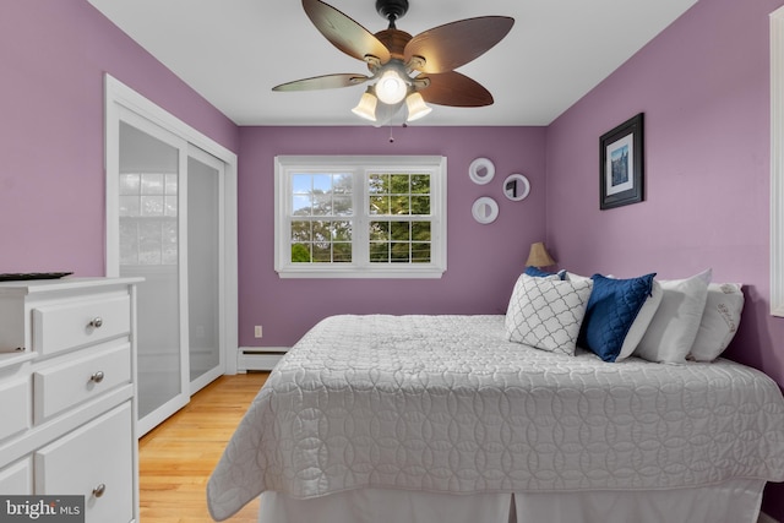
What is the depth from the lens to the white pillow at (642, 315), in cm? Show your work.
Opposite edges: (658, 281), (619, 361)
Actual size across the line of sight ≈ 40.5 cm
Size in the image = sqrt((658 - 619)^2 + (361 - 281)^2) = 89 px
Focal length ≈ 410 px
Depth = focal length * actual size / size in the image = 410 * 40.5 / 89 = 186.6 cm
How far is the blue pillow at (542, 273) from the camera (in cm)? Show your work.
Opposite edges: (524, 270), (565, 275)
Actual size across the line of sight ≈ 28.5 cm
Size in the image = sqrt((565 - 524)^2 + (275 - 270)^2) = 41 px
Depth = focal length * actual size / size in the image = 410 * 28.5 / 41 = 285.0 cm
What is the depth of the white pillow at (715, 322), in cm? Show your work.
Opposite edges: (730, 283), (706, 362)
Actual size across the line of sight ≈ 36.1 cm
Size in the image = sqrt((730 - 706)^2 + (362 - 283)^2) = 83 px
Depth = focal length * actual size / size in the image = 410 * 36.1 / 83 = 178.3 cm
